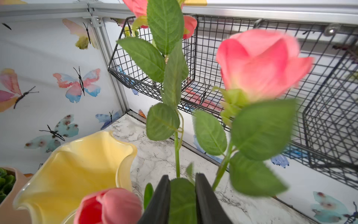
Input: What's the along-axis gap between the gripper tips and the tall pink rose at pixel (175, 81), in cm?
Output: ~5.9 cm
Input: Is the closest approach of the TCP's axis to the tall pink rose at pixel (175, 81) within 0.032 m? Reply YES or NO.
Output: NO
